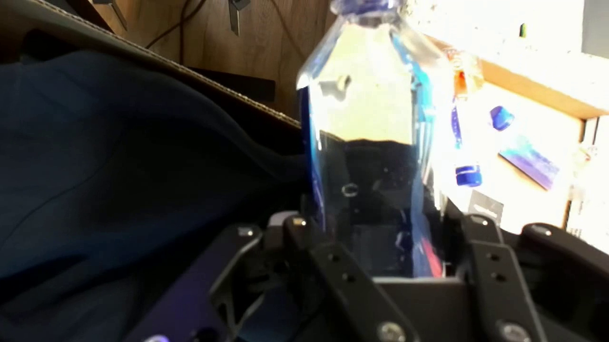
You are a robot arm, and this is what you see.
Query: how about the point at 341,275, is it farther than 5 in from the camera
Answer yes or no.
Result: no
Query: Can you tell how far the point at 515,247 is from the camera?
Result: Approximately 4.8 in.
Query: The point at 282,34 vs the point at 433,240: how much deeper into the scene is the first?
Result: Roughly 48.6 in.
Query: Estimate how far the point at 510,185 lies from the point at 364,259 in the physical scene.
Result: Best guess: 17.9 in.
